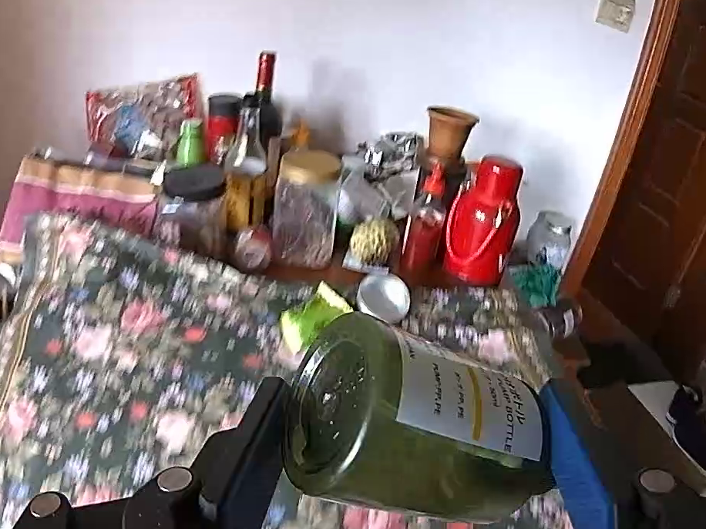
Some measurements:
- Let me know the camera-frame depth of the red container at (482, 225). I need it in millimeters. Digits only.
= 672
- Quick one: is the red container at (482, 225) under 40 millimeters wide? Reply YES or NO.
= NO
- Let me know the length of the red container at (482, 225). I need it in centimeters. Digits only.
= 19.3
